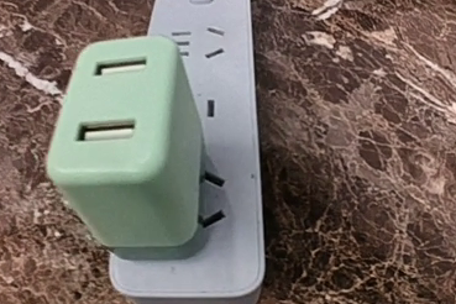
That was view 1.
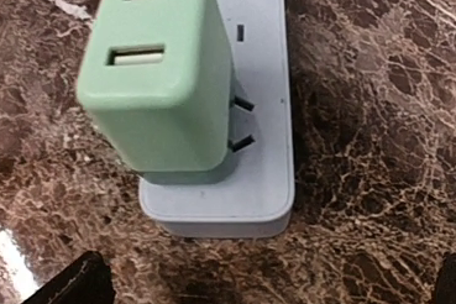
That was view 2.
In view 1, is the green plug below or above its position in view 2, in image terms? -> below
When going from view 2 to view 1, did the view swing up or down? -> up
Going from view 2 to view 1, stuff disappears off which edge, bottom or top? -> bottom
